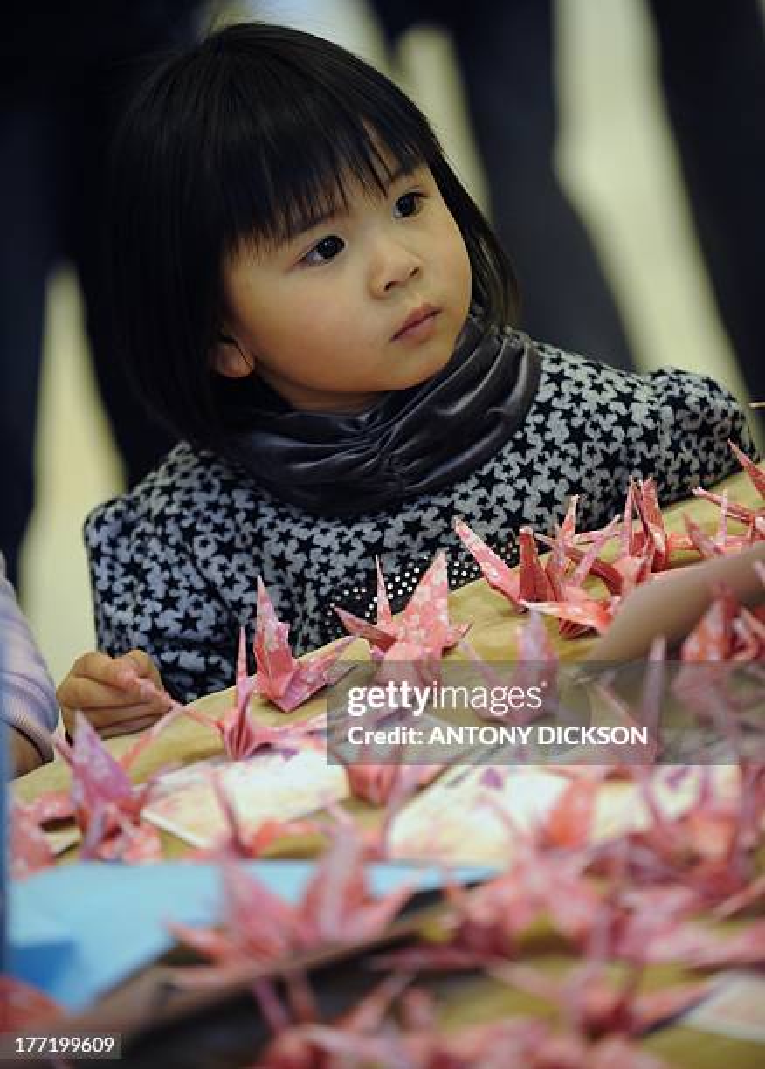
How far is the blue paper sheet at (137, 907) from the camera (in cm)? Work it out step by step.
Opposite edges: (63, 1007), (490, 870)
Physical size ≈ 15.2 cm
Apparent size = √((490 - 63)² + (1007 - 870)²) = 448 px
Focal length ≈ 3890 px
Depth = focal length × physical size / apparent size = 3890 × 15.2 / 448 = 132.0 cm
